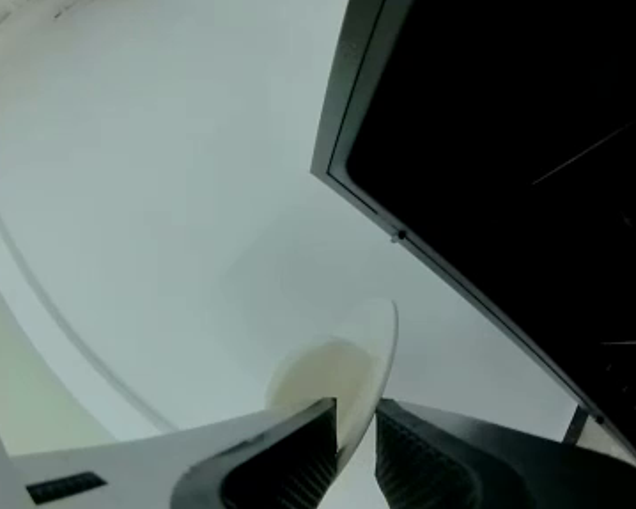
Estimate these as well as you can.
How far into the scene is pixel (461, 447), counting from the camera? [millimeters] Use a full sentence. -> Along the camera's viewing axis, pixel (461, 447) is 55 millimeters out.
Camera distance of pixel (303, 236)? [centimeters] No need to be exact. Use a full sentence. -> In this image, the depth of pixel (303, 236) is roughly 57 centimeters.
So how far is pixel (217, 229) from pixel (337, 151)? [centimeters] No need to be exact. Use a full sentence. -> Going straight from pixel (217, 229) to pixel (337, 151) covers 42 centimeters.
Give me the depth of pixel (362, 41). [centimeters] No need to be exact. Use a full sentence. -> Relative to the camera, pixel (362, 41) sits at a depth of 12 centimeters.
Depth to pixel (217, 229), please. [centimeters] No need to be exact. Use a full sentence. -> Pixel (217, 229) is at a depth of 56 centimeters.
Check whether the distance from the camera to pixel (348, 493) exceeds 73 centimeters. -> No
